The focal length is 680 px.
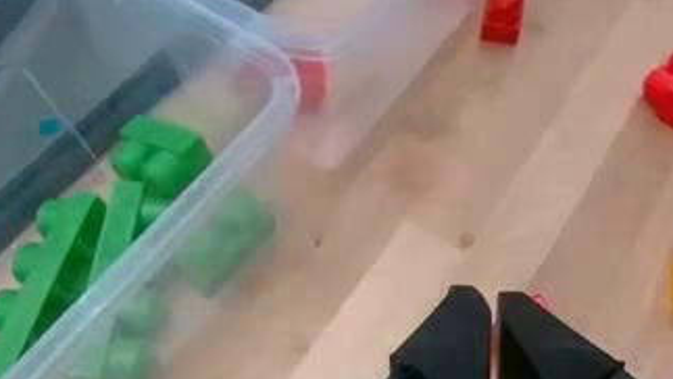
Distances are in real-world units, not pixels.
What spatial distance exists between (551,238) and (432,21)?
17.8 cm

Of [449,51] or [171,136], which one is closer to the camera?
[171,136]

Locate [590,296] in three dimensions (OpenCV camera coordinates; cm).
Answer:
(16.5, 7.0, 42.1)

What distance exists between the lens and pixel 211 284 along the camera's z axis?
0.412m

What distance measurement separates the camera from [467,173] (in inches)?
18.78

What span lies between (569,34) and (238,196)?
32.7 centimetres

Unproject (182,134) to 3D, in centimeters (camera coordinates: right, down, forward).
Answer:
(-9.9, -3.6, 45.7)

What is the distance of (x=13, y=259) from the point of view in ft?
1.440

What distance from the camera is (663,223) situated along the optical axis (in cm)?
44.5

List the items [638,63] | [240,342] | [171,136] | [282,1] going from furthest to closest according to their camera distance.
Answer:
[282,1]
[638,63]
[171,136]
[240,342]

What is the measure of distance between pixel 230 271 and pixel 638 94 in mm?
334

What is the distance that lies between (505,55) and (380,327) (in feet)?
0.820

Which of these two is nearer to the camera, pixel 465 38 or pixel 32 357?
pixel 32 357

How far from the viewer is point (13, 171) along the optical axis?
18.32 inches

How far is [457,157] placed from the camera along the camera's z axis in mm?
484

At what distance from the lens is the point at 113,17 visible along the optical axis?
41.9 cm

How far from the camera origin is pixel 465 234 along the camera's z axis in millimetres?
452

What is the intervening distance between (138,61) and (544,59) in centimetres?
30.4

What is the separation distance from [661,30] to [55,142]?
1.556 ft

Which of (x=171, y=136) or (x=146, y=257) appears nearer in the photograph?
(x=146, y=257)

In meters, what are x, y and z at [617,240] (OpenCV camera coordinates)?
(0.192, 0.035, 0.441)

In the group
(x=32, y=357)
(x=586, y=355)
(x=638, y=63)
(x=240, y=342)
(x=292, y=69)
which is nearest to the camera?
(x=586, y=355)

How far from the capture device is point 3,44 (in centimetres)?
40.5
